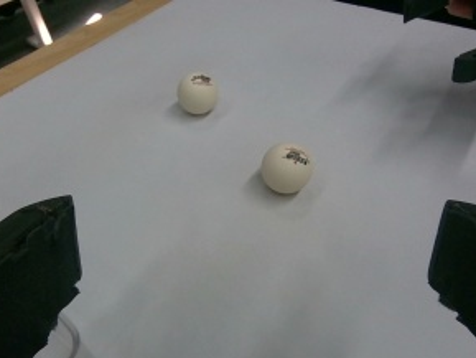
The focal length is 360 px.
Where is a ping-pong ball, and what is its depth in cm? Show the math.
Position in the image: (287, 169)
Endpoints: (275, 191), (298, 145)
Size in the image = √((298 − 275)² + (191 − 145)²) = 51 px
True size ≈ 3.9 cm
Distance = focal length × true size ÷ size in the image = 360 × 3.9 ÷ 51 = 27.5 cm
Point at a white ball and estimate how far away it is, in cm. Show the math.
Position in the image: (198, 89)
Endpoints: (197, 73), (197, 114)
Size in the image = 114 − 73 = 41 px
True size ≈ 3.8 cm
Distance = focal length × true size ÷ size in the image = 360 × 3.8 ÷ 41 = 33.4 cm
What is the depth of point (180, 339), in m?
0.222
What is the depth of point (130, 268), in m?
0.255
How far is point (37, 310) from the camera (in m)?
0.072
